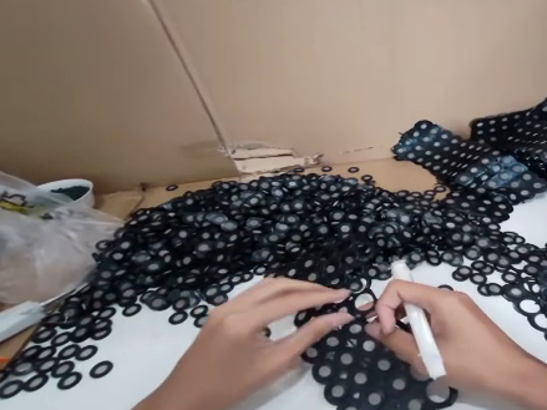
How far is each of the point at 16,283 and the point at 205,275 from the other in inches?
8.83

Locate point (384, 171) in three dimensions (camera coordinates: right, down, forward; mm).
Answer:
(184, -74, 647)

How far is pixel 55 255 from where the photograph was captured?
1.821ft

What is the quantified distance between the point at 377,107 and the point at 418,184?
7.08 inches

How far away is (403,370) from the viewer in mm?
346

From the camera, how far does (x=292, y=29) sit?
0.529 metres

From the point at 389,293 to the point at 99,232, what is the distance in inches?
17.45

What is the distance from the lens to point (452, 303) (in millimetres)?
299

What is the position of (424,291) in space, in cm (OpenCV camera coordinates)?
(12.1, 9.4, 31.5)

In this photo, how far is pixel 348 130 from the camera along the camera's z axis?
0.650m

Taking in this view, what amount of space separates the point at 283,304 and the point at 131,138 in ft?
1.625

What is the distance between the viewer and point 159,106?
2.143ft

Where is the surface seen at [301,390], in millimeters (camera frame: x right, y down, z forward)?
(30, 210, 379)

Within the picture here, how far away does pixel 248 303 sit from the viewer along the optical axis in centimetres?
34.4

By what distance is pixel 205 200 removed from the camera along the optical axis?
1.984ft

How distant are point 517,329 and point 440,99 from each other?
17.64 inches

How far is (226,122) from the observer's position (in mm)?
662

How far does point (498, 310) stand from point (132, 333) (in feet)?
1.262
